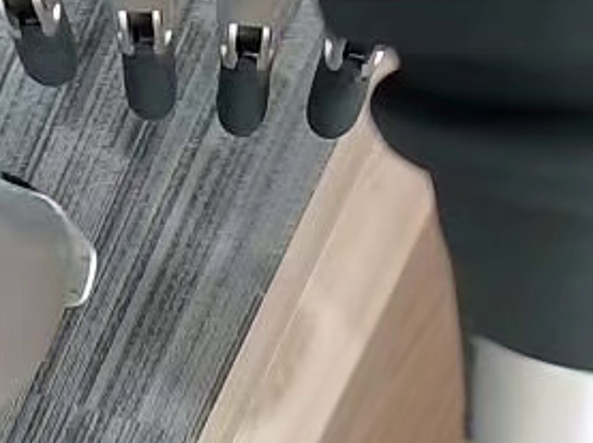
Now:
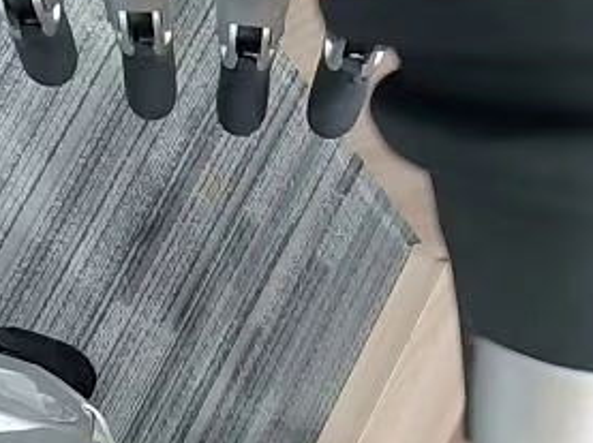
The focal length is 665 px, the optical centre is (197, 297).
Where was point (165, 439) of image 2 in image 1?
[126, 268]
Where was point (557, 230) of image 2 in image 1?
on the gripper
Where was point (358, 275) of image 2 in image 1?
hidden
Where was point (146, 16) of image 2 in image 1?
on the gripper
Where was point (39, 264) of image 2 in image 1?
out of view
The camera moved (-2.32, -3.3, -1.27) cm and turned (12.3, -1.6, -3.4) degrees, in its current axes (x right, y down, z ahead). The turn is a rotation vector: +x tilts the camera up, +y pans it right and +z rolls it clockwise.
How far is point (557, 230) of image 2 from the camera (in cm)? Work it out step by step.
Same point in image 1: it moves with the camera, so can't triangulate
Depth ~ 6.0 cm
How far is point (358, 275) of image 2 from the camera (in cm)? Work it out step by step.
Same point in image 1: hidden, so can't triangulate
Depth ~ 74.7 cm
